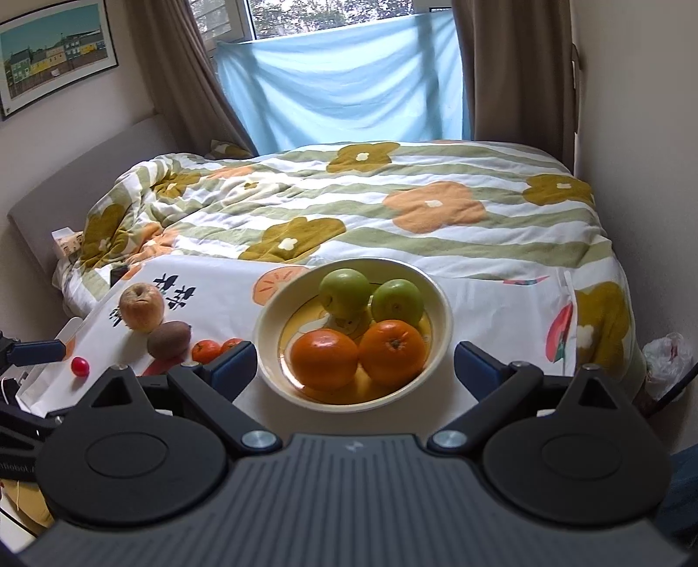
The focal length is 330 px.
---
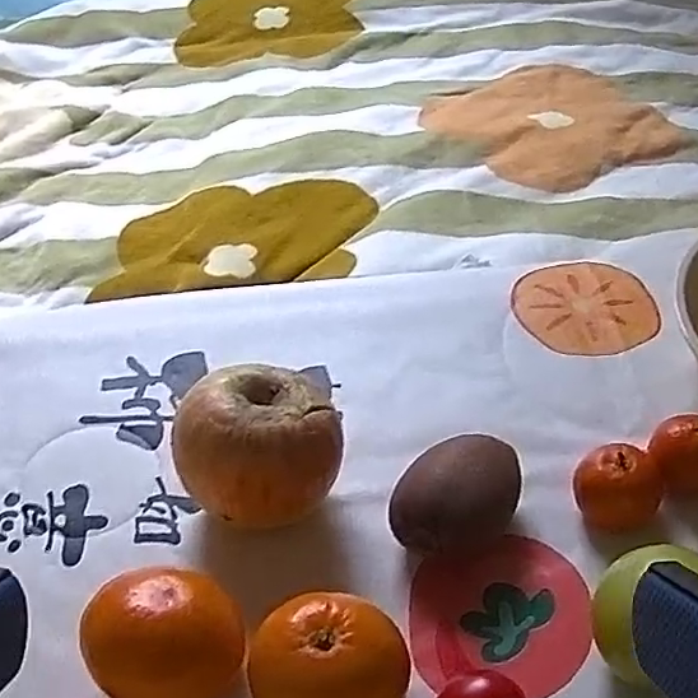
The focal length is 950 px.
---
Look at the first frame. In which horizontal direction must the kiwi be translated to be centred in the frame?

right

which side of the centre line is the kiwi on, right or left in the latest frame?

right

